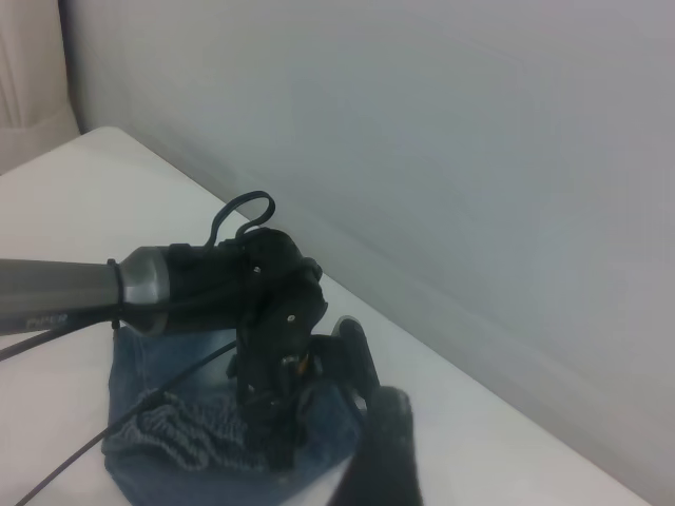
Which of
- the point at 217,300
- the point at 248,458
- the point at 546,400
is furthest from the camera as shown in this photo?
the point at 546,400

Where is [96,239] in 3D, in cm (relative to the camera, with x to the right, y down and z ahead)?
(-31.4, -2.6, 86.2)

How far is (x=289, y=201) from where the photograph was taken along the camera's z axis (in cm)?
95.5

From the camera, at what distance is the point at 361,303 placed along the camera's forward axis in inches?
34.40

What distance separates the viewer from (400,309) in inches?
36.66

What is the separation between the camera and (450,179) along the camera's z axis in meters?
0.73

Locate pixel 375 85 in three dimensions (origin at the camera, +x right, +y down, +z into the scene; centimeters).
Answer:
(4.9, -19.5, 72.1)

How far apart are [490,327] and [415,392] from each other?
0.445 ft

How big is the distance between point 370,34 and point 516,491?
522mm

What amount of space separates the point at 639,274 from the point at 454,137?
233 millimetres

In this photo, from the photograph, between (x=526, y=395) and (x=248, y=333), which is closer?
(x=248, y=333)

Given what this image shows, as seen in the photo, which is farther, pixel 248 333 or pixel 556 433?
pixel 556 433

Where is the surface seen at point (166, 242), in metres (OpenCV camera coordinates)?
(-0.224, -0.022, 0.869)

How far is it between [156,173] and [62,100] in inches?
11.62

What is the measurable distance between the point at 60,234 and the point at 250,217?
0.28m

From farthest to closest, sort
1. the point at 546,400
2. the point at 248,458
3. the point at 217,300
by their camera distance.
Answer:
1. the point at 546,400
2. the point at 248,458
3. the point at 217,300

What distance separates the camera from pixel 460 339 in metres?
0.88

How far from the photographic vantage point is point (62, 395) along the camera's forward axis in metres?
0.73

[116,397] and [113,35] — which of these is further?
[113,35]

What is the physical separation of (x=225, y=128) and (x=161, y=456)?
48.9 cm

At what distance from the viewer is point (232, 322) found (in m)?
0.49

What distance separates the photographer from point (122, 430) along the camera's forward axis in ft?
2.27

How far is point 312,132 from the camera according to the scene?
832 mm
